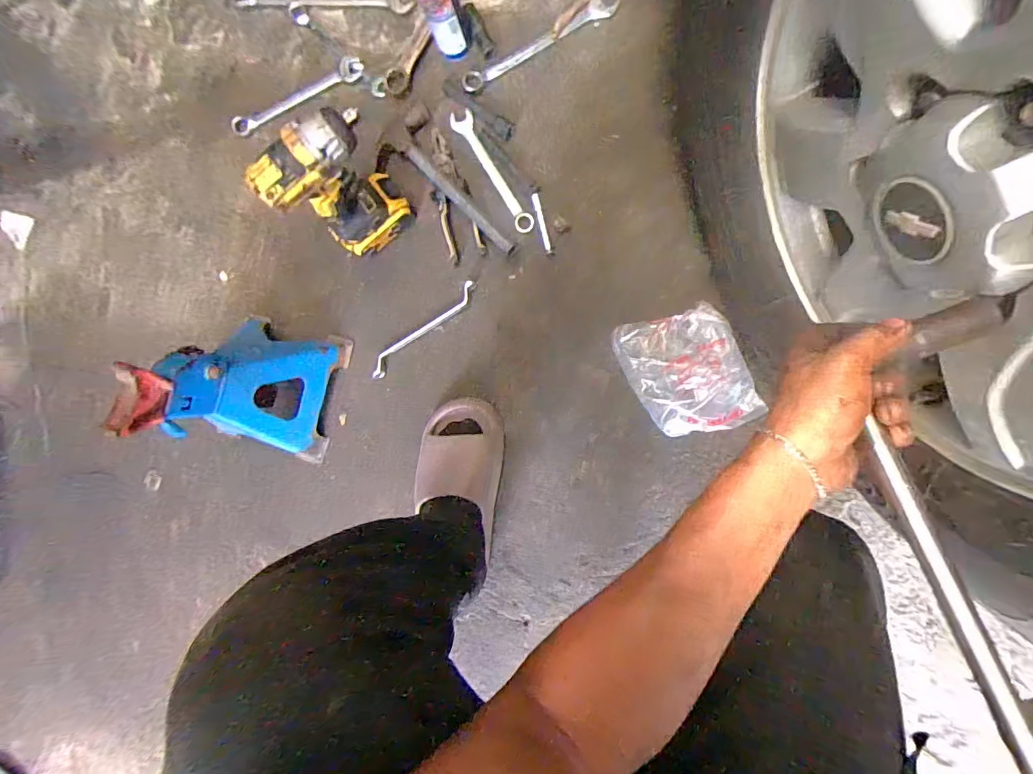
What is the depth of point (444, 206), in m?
0.718
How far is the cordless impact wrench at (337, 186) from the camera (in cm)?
63.2
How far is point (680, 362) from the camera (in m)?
0.663
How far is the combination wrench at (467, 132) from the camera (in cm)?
72.3
